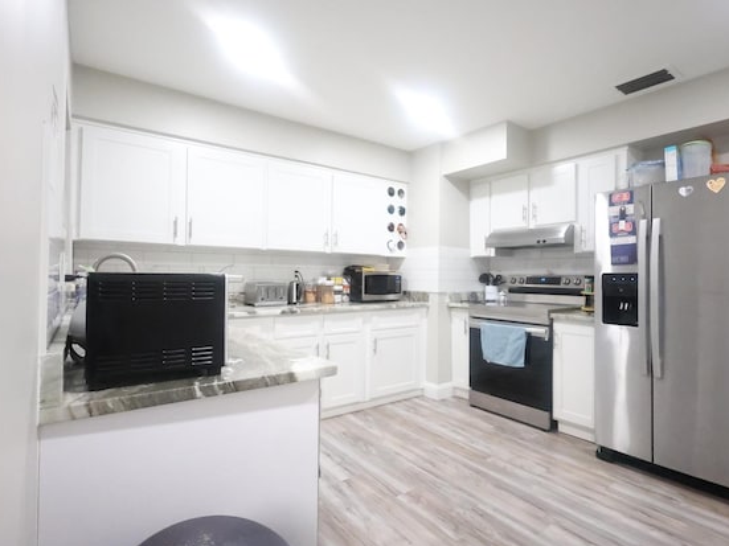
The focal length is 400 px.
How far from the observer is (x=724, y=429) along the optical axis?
1.96 meters

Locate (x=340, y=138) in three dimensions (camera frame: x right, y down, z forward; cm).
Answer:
(-21, -126, 374)

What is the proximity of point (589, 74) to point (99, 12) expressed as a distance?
2.85 metres

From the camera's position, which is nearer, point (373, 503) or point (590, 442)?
point (373, 503)

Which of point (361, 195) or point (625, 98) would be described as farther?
point (361, 195)

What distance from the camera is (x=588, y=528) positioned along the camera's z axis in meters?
1.79

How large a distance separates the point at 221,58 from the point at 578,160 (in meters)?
2.75

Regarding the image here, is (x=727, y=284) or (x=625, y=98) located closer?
(x=727, y=284)

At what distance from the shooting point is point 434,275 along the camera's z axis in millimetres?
3820

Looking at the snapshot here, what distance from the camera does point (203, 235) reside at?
3.06 meters

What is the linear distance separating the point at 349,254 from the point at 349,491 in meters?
2.31

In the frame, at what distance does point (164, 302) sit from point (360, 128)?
290 cm

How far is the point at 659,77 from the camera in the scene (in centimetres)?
248

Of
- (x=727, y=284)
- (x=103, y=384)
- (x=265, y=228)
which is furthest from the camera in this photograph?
(x=265, y=228)

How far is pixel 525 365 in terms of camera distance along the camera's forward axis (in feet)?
9.94

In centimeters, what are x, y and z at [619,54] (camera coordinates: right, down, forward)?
(152, -129, 228)

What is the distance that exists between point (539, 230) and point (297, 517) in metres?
2.88

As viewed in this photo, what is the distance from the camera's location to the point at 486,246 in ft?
12.3

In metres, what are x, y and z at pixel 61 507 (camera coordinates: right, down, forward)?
(-0.69, 0.54, 0.95)

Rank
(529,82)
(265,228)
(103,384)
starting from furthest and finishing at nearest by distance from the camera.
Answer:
(265,228) > (529,82) > (103,384)

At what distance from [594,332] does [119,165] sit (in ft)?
11.0

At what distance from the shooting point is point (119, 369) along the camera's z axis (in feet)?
3.44

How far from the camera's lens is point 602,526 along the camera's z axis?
179cm
